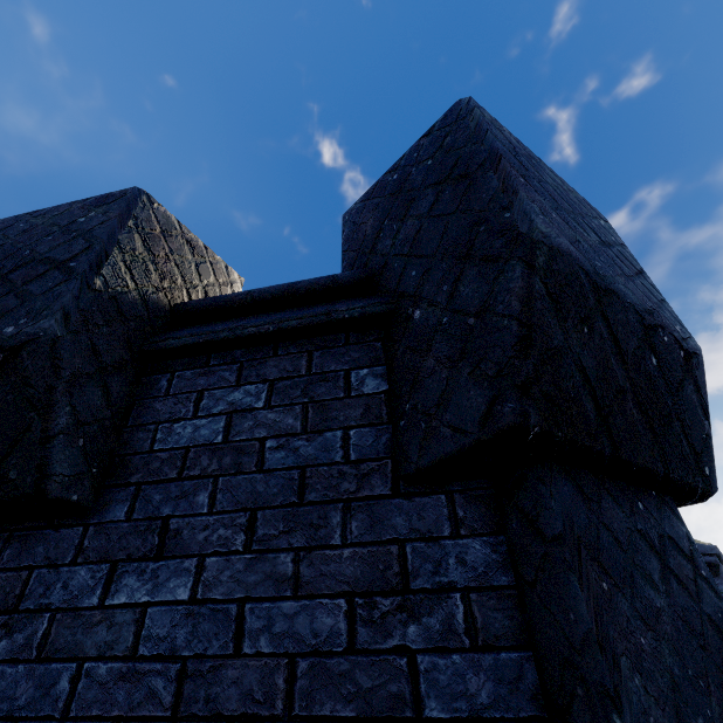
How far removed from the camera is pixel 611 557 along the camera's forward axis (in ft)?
3.64

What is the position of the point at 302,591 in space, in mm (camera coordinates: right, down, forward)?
(-200, 776, 1254)

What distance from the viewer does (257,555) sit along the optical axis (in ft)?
4.43

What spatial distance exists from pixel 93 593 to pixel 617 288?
2331 millimetres

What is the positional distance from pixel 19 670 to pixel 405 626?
136 centimetres

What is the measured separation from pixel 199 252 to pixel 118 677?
8.05 feet

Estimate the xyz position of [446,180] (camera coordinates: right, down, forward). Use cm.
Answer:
(40, -85, 178)

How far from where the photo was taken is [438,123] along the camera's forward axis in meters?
2.05

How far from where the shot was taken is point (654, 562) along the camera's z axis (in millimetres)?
1237

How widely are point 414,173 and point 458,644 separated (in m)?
2.13

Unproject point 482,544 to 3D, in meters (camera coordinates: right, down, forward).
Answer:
(0.40, 0.60, 1.23)

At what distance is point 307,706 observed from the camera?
3.54 ft

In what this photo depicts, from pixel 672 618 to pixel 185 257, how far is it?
9.78ft

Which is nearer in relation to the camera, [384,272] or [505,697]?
[505,697]

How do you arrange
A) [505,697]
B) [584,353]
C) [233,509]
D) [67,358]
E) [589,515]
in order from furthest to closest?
[67,358] → [233,509] → [584,353] → [589,515] → [505,697]

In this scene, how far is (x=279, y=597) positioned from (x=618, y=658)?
3.18ft

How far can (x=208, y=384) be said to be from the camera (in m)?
1.87

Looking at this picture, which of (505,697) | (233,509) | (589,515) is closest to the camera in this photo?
(505,697)

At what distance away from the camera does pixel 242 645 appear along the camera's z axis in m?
1.20

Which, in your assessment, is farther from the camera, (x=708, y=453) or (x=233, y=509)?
(x=708, y=453)

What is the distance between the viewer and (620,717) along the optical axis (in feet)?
2.81

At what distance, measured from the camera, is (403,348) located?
5.42 feet

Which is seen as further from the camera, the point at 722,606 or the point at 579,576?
the point at 722,606
